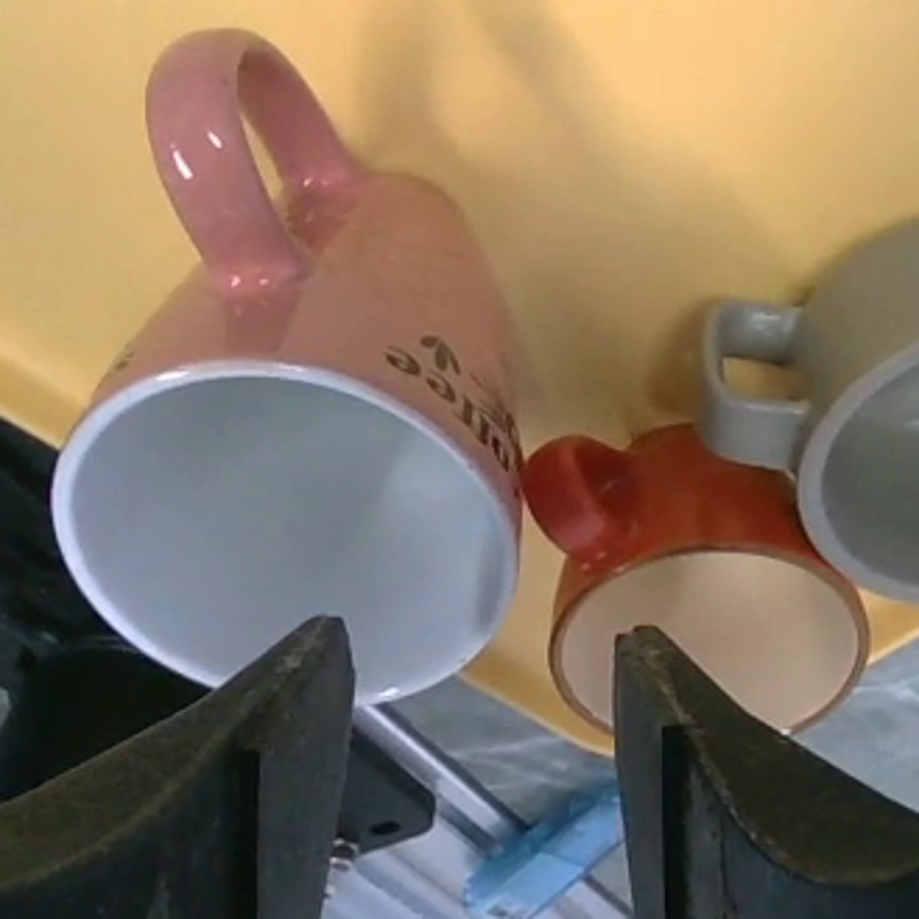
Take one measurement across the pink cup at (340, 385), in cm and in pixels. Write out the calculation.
True size ≈ 5.5 cm
Opposite edges: (139, 338), (516, 427)
Size in pixels = sqrt((516 - 139)^2 + (427 - 338)^2) = 387 px
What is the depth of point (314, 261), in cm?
16.0
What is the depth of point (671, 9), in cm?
19.2
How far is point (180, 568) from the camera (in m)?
0.177
